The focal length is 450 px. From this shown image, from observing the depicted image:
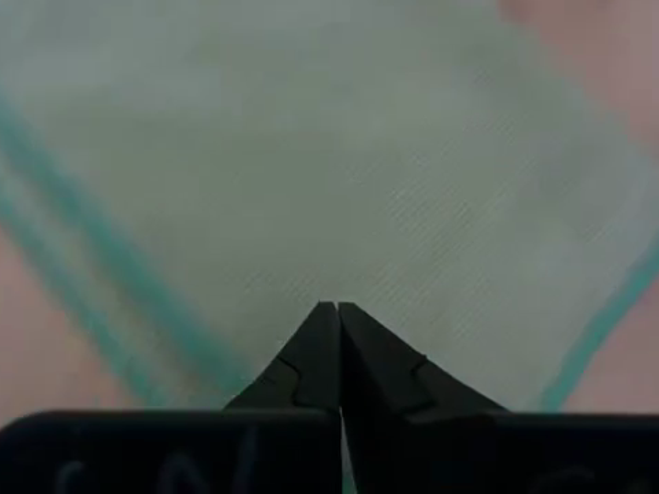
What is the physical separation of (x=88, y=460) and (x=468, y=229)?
0.140 meters

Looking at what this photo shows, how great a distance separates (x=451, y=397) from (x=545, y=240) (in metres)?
0.120

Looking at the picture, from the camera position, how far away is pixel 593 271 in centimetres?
16.6

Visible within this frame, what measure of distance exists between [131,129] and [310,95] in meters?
0.060

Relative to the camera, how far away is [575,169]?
0.583ft

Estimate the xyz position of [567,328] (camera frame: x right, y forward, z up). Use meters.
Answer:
(0.081, 0.155, -0.028)

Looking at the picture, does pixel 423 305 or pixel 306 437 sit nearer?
pixel 306 437

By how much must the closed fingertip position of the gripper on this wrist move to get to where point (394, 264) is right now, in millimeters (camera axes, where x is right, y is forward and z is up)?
(17, 34, 15)

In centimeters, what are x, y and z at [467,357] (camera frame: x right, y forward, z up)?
(4.3, 14.2, -3.5)

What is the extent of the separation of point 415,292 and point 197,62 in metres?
0.103

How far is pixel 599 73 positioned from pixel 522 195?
0.261 ft

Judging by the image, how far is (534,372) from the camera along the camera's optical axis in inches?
5.78

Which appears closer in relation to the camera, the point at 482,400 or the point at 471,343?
the point at 482,400

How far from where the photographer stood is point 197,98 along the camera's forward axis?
0.140m

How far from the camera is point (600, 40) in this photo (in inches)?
8.12

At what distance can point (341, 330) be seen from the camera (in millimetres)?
89

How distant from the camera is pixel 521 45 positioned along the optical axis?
189mm

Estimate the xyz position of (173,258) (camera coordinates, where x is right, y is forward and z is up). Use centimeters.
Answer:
(-4.5, 12.5, -0.3)

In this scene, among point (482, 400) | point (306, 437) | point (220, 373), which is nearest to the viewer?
point (306, 437)

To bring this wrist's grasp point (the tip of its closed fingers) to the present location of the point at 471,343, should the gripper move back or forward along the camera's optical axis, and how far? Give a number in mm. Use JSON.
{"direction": "forward", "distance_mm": 34}

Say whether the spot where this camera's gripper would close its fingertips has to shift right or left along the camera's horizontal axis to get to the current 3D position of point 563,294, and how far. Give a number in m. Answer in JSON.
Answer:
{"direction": "right", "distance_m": 0.078}

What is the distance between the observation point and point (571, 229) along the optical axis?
6.63 inches

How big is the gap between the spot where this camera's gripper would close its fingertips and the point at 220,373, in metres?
0.040

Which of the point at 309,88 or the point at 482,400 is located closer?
the point at 482,400

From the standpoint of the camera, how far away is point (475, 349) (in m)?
0.143

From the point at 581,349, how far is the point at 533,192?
5.7 cm

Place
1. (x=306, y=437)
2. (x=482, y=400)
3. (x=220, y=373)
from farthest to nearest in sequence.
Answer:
(x=220, y=373) > (x=482, y=400) > (x=306, y=437)
